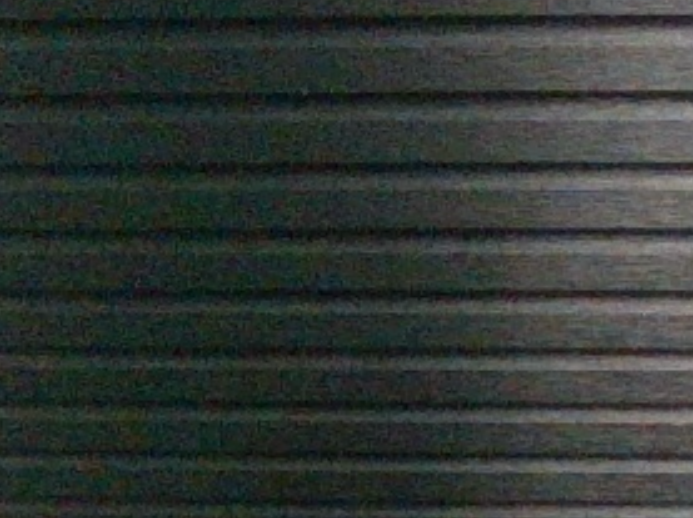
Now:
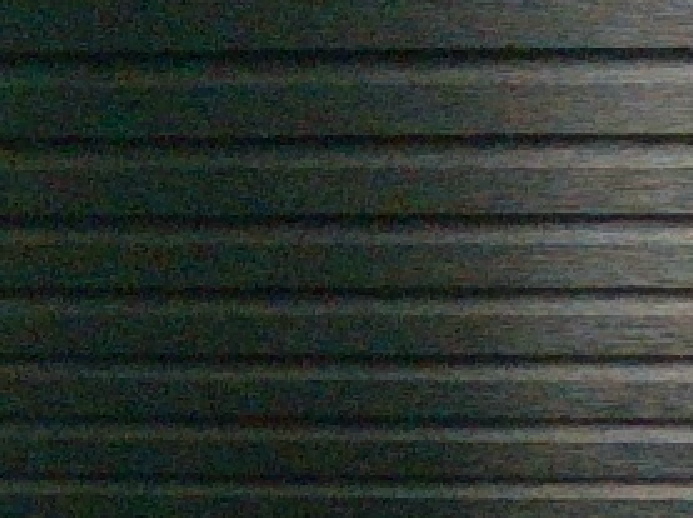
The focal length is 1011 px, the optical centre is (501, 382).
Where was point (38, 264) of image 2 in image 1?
[92, 214]
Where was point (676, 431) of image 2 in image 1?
[663, 365]
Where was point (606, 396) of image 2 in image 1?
[600, 332]
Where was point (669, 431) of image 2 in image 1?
[656, 365]
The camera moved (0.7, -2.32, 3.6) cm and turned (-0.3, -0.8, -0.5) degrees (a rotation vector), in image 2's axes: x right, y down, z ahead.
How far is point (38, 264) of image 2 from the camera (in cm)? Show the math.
Match in image 1: (92, 214)
Lens distortion: small
Without the rotation = (92, 214) rotated by (0.3, 0.8, 0.5) degrees = (109, 206)
Shift in x = 109 - 38 = 71 px
Pixels from centre = 109 - 501 = -392 px
Depth = (focal length * move right - pixels from centre * move ahead) / shift = (1011 * 0.7 - (-392) * 3.6) / 71 = (707.7 - (-1411.2)) / 71 = 2118.9 / 71 = 29.8 cm
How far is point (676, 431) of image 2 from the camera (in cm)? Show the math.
Match in image 1: (663, 365)
Lens distortion: small
Without the rotation = (663, 365) rotated by (0.3, 0.8, 0.5) degrees = (678, 361)
Shift in y = 361 - 431 = -70 px
Pixels from centre = 361 - 382 = -21 px
Depth = (focal length * move down - pixels from centre * move ahead) / shift = (1011 * (-2.32) - (-21) * 3.6) / (-70) = (-2345.52 - (-75.6)) / (-70) = -2269.92 / (-70) = 32.4 cm
